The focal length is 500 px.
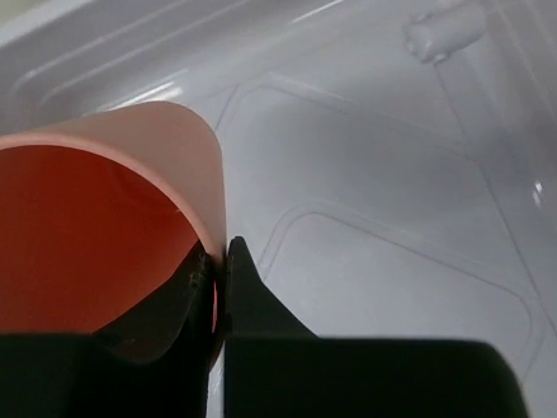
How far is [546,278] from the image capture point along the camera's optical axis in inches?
14.02

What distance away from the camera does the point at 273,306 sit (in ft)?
0.306

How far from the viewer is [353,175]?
37.7cm

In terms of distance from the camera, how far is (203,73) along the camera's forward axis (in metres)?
0.396

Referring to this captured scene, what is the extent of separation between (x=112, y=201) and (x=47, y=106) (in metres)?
0.213

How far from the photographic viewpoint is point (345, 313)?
1.225 feet

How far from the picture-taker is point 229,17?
0.363 metres

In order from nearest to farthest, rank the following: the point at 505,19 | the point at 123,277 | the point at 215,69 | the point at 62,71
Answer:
the point at 123,277 < the point at 505,19 < the point at 62,71 < the point at 215,69

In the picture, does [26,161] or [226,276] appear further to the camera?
[26,161]

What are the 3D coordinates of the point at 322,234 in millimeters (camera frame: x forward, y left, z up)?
(378, -33, -19)

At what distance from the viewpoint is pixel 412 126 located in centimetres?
37.3

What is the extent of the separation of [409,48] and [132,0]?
0.202 metres

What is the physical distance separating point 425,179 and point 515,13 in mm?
123

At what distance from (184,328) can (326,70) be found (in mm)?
331

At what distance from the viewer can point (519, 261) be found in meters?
0.359

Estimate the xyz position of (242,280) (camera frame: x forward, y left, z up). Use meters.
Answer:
(0.106, 0.008, -0.015)

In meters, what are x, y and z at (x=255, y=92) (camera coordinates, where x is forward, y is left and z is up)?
(0.390, 0.018, 0.092)

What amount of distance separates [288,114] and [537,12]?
0.576 ft

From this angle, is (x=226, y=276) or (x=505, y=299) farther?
(x=505, y=299)

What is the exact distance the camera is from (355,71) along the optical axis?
14.97 inches

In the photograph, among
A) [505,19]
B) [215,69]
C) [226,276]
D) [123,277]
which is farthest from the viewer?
[215,69]

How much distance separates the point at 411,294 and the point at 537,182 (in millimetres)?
116
